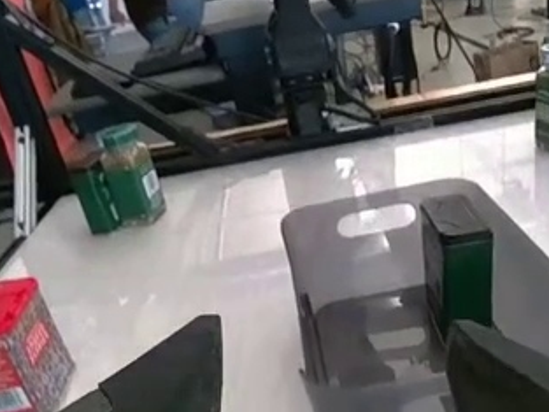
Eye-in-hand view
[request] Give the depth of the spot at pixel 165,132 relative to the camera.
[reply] Approximately 30.0 in
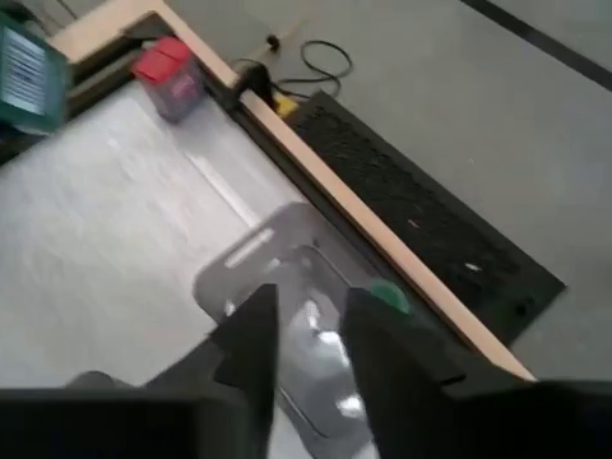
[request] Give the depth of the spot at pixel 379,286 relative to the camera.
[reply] Approximately 12.7 in
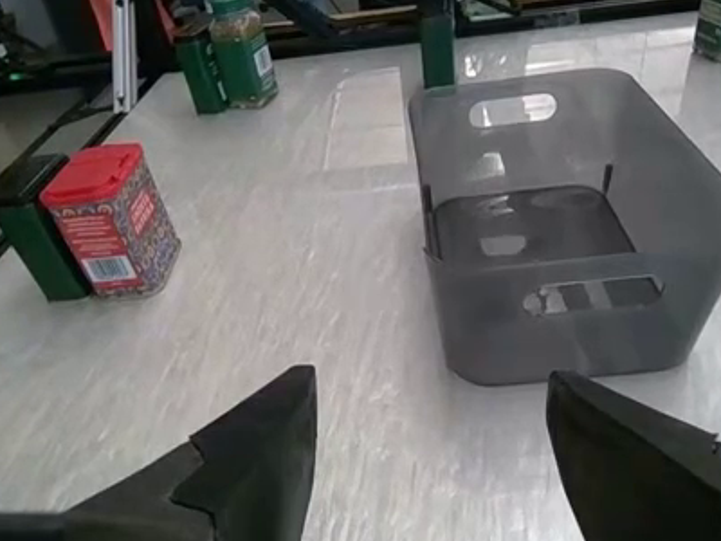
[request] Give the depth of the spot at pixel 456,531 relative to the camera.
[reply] Approximately 9.2 in
